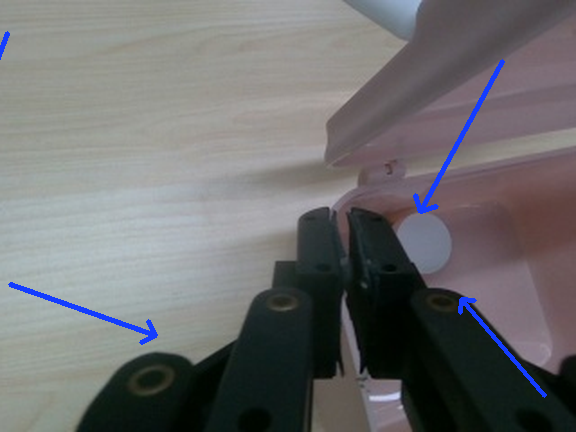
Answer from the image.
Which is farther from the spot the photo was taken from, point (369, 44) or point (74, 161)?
point (369, 44)
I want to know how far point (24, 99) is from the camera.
around 27.5 centimetres
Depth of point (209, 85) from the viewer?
around 30.5 centimetres
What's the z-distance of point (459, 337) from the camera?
around 6.3 centimetres
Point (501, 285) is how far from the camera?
around 30.9 centimetres
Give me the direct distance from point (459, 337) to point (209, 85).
around 28.4 centimetres
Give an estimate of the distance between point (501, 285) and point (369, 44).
around 23.3 centimetres
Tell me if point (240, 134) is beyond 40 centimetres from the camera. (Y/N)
N
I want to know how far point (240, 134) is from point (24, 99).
around 14.9 centimetres
